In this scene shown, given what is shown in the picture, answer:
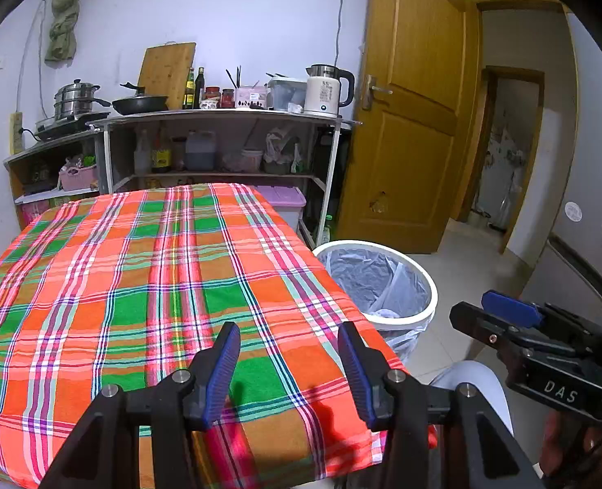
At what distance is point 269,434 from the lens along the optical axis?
13.6cm

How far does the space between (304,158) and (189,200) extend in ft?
3.17

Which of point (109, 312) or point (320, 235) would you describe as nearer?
point (109, 312)

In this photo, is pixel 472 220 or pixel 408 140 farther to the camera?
pixel 472 220

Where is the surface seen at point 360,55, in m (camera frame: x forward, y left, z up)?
(1.197, -0.377, 1.174)

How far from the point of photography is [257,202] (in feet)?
1.72

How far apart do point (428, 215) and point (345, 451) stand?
5.148ft

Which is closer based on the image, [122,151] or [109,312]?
[109,312]

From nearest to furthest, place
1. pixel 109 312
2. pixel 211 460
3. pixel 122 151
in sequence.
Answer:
pixel 211 460 < pixel 109 312 < pixel 122 151

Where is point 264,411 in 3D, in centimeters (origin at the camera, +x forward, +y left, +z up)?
(15.2, 2.5, -12.0)

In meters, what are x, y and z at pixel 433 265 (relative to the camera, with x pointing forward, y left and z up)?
(1.504, -0.884, -0.124)

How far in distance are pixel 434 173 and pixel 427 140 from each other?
0.22 meters

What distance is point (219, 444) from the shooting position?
0.399ft

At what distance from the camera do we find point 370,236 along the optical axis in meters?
1.42

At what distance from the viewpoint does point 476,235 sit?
7.363ft

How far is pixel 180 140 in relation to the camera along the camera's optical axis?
1.14 metres

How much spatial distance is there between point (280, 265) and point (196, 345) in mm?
162

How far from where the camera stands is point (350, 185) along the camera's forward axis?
124.3cm

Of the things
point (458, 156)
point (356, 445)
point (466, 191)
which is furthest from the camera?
point (466, 191)

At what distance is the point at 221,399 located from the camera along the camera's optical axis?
0.07 m

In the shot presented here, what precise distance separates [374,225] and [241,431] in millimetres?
1361

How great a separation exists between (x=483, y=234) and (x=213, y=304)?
10.003 ft

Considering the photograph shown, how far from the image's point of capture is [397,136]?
115.6 cm
